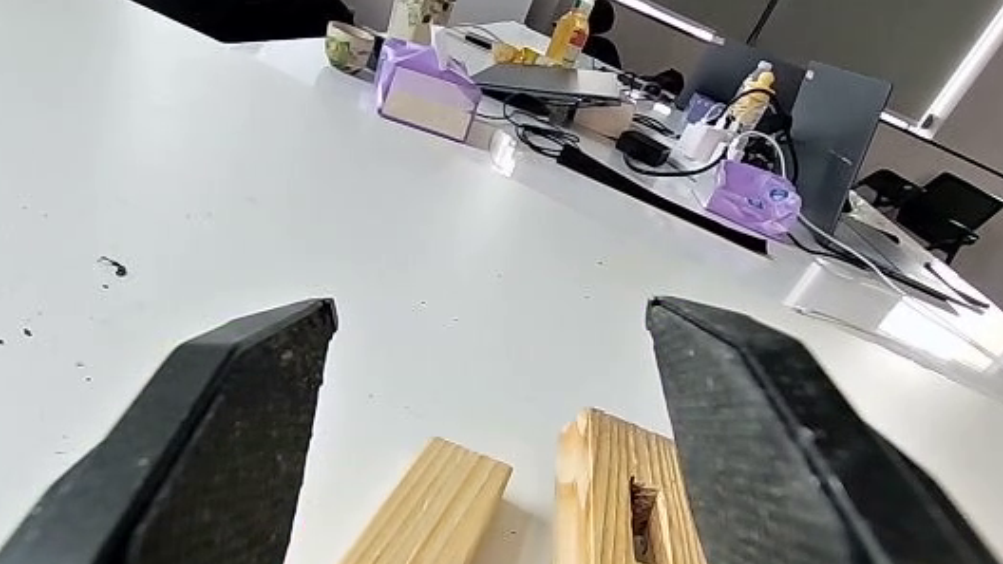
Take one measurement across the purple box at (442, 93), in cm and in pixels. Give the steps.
Real span ≈ 10.6 cm
Edge pixels: (379, 72), (478, 105)
Span in the image = √((478 - 379)² + (105 - 72)²) = 104 px
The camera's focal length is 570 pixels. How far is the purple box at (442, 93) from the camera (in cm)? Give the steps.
Distance = focal length · real span / span in the image = 570 · 10.6 / 104 = 58.1 cm
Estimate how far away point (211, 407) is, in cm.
6.3
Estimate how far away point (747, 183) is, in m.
0.793
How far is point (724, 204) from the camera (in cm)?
78.9
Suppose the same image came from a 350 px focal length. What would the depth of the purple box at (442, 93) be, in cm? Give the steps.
Distance = focal length · real span / span in the image = 350 · 10.6 / 104 = 35.7 cm
